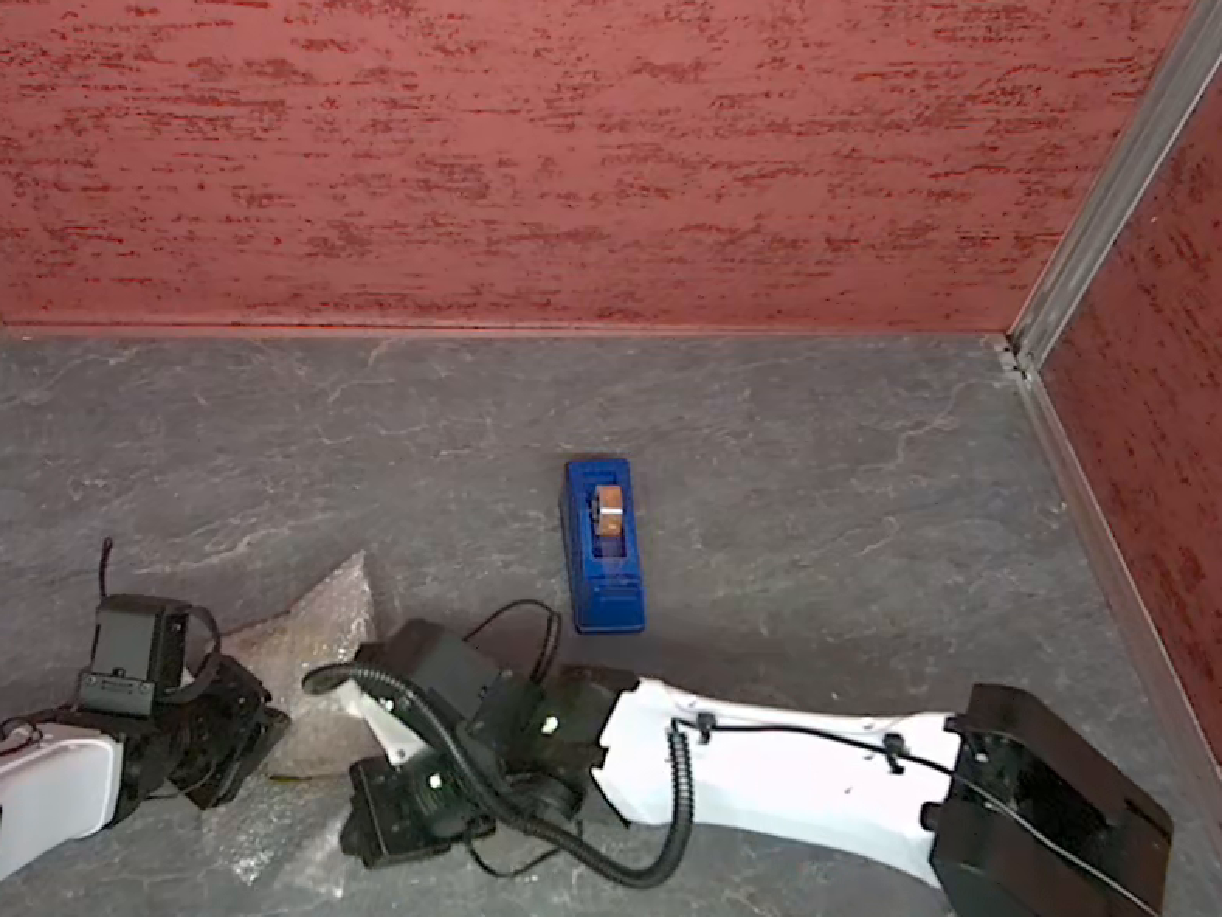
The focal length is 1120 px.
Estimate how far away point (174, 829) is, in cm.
89.1
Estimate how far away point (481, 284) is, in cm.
121.6
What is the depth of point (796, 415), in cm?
117.0
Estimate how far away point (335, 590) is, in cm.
95.6
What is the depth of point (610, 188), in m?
1.111
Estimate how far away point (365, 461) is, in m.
1.131
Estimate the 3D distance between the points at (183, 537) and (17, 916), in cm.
35.4
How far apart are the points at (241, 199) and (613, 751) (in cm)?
73.8
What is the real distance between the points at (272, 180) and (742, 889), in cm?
76.4
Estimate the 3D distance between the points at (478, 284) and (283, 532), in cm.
35.1
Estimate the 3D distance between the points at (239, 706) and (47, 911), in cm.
21.8
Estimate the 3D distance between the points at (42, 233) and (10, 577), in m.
0.367
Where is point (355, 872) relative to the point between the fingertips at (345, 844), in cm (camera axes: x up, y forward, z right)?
-4.5, 6.5, 0.2
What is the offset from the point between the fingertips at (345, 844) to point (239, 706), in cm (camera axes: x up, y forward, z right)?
9.1, 3.2, -8.2
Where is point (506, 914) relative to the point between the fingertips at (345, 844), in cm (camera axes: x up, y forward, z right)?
-7.0, 4.6, 11.8
